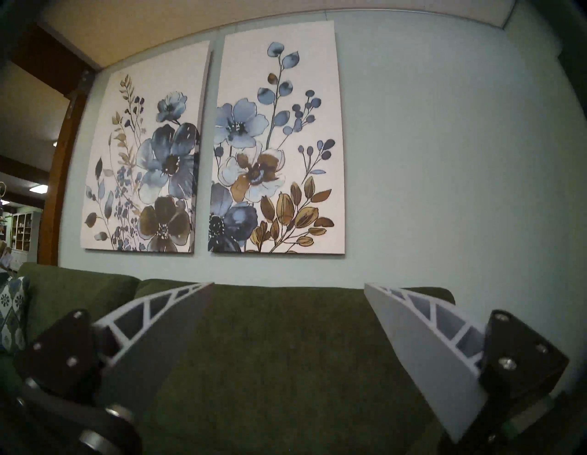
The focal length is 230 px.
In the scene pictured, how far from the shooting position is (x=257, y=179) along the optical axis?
1.006m

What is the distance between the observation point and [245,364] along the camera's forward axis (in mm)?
527

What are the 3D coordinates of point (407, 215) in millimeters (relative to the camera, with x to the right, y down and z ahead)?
(496, -44, 909)

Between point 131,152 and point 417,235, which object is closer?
point 417,235

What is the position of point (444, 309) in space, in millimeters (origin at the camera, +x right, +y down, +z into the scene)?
(52, 28, 68)

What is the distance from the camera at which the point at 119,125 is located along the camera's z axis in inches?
46.61

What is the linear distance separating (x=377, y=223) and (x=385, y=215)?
0.045m

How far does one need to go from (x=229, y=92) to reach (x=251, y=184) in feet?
1.690

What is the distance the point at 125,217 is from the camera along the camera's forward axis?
1.111 metres

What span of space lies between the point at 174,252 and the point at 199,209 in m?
0.245

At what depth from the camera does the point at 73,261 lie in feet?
3.898

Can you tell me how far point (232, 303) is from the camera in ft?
2.056

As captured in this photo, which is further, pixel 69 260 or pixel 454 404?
pixel 69 260

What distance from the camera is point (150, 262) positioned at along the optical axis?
108.5 cm

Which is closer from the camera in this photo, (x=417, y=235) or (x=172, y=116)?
(x=417, y=235)

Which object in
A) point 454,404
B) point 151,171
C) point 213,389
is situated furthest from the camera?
point 151,171

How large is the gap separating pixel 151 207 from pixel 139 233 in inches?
6.01

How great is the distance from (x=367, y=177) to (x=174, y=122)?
1.023 m

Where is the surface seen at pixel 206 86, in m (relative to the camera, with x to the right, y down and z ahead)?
(-0.461, -0.768, 1.145)

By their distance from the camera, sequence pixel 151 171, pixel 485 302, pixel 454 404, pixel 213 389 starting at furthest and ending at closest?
pixel 151 171
pixel 485 302
pixel 213 389
pixel 454 404

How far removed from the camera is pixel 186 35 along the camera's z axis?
1.254m

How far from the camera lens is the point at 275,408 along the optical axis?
46.7 cm

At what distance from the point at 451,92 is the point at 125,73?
1951 millimetres
